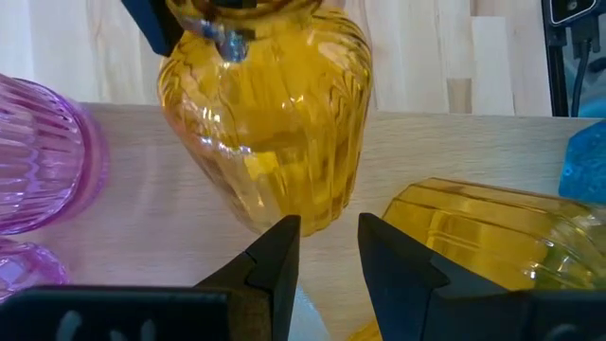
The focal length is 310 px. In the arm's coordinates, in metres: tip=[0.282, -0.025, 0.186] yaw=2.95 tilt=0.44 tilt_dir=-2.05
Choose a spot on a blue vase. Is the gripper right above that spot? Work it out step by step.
Blue vase: pixel (583, 171)
Where the gripper would land: (311, 216)
Gap right in the image ≈ 0.155 m
Gap up in the image ≈ 0.023 m
Image right, in the arm's axes = (cos(yaw), sin(yaw)) = (cos(2.95), sin(2.95)) = (-0.982, 0.190)
Image up, in the arm's axes = (-sin(yaw), cos(yaw)) = (-0.190, -0.982)
Move = gap right · image right + gap up · image up = 0.155 · (-0.982, 0.190) + 0.023 · (-0.190, -0.982) = (-0.157, 0.007) m
New position = tip + move = (0.282, -0.025) + (-0.157, 0.007) = (0.125, -0.018) m
Distance to move = √((-0.157)² + 0.007²) = 0.157 m
Lined up (within 0.02 m)? 0.157 ≥ 0.02, so no
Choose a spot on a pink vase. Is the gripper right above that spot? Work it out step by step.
Pink vase: pixel (53, 148)
Where the gripper would land: (311, 216)
Gap right in the image ≈ -0.099 m
Gap up in the image ≈ 0.029 m
Image right, in the arm's axes = (cos(yaw), sin(yaw)) = (cos(2.95), sin(2.95)) = (-0.982, 0.190)
Image up, in the arm's axes = (-sin(yaw), cos(yaw)) = (-0.190, -0.982)
Move = gap right · image right + gap up · image up = -0.099 · (-0.982, 0.190) + 0.029 · (-0.190, -0.982) = (0.092, -0.047) m
New position = tip + move = (0.282, -0.025) + (0.092, -0.047) = (0.374, -0.072) m
Distance to move = √(0.092² + (-0.047)²) = 0.103 m
Lined up (within 0.02 m)? 0.103 ≥ 0.02, so no
